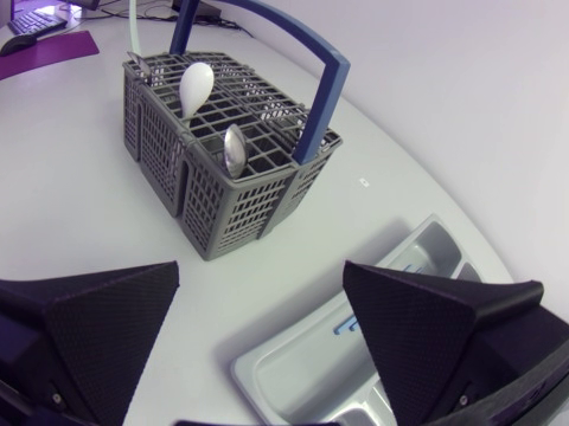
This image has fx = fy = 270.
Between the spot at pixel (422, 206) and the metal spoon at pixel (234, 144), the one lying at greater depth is the spot at pixel (422, 206).
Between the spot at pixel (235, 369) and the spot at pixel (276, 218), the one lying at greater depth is the spot at pixel (276, 218).
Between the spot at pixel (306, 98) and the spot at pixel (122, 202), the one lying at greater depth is the spot at pixel (306, 98).
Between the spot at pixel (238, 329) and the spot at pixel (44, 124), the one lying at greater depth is the spot at pixel (44, 124).
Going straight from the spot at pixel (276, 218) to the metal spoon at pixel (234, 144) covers 0.13 meters.
